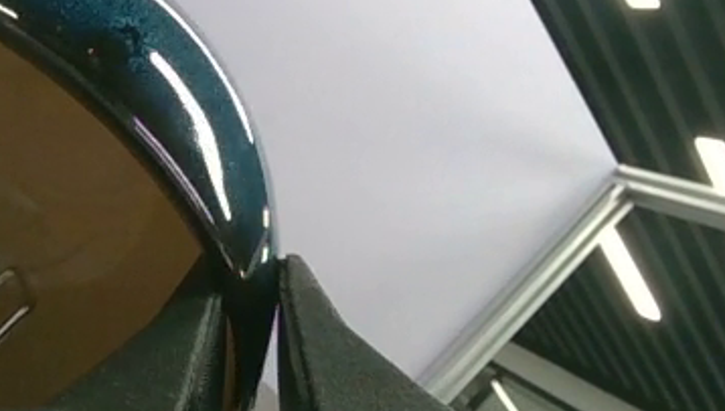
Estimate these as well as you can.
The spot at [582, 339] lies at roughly 485.7 cm from the camera.
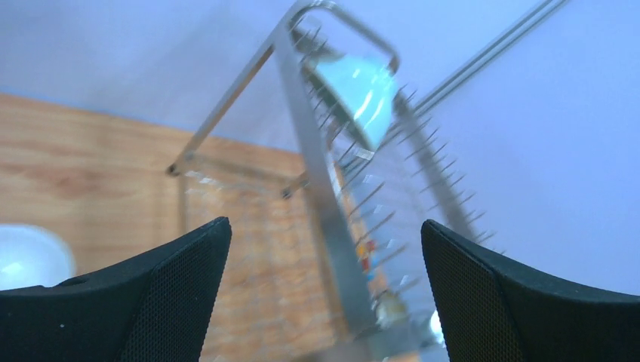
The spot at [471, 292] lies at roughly 9.9 cm from the camera.
